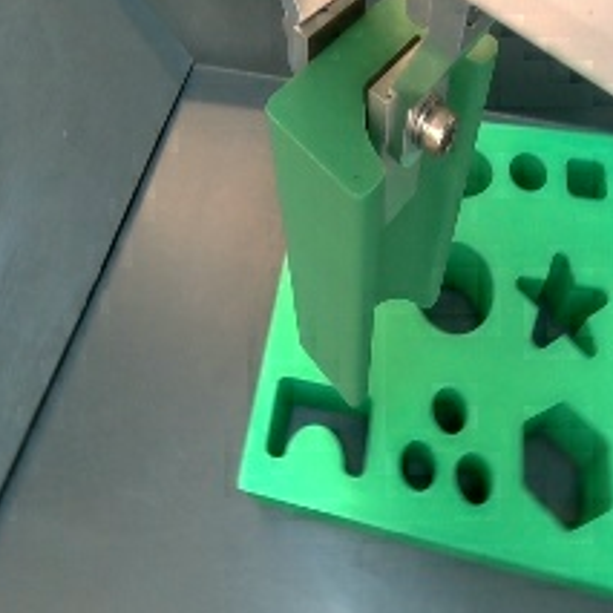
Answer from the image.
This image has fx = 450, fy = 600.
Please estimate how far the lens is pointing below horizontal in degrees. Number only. 64
